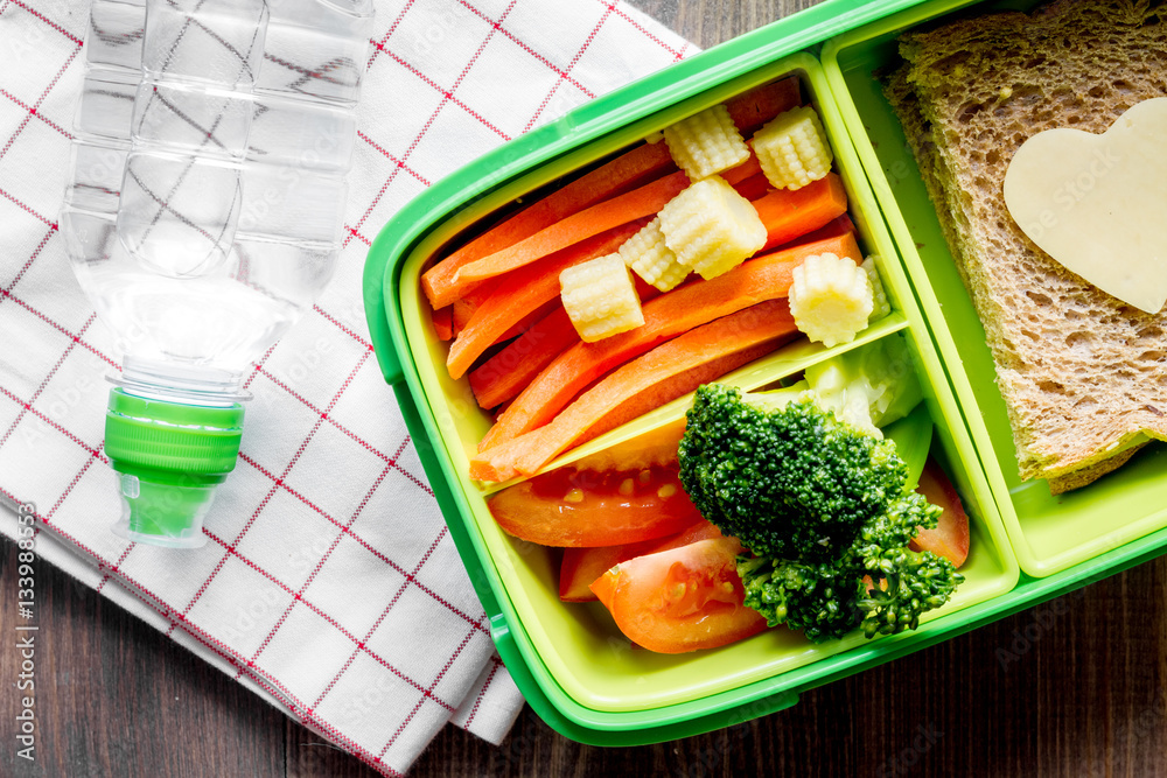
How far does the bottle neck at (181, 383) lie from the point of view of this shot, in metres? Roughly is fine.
0.23 m

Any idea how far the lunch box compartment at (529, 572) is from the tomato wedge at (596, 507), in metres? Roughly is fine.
0.02 m

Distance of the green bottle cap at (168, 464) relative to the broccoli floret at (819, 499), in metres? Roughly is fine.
0.14 m

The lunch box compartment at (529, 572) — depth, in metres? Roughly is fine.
0.22 m

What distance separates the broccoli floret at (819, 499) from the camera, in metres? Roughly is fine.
0.19 m

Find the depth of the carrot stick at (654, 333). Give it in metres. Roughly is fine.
0.21 m

